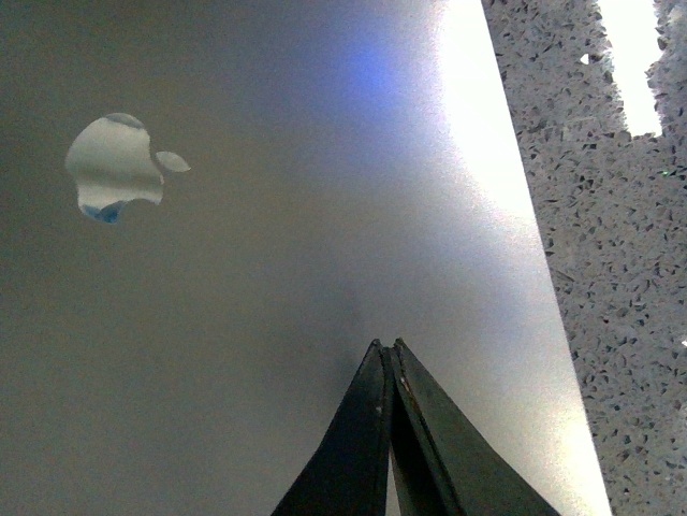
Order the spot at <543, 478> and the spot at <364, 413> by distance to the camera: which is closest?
the spot at <364, 413>

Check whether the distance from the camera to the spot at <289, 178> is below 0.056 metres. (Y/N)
N

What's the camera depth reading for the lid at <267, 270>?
about 0.116 metres

